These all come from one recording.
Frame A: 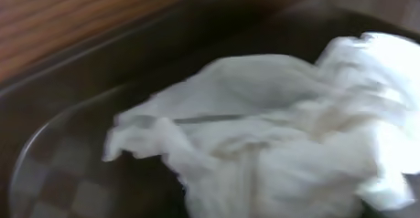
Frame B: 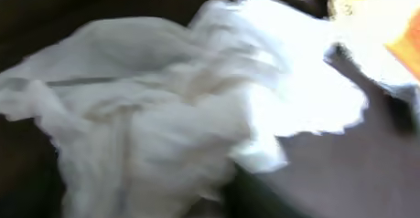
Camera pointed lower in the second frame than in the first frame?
Yes
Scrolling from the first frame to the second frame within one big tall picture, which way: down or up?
Down
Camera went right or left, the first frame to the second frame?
Right
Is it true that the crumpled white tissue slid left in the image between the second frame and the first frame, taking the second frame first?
No
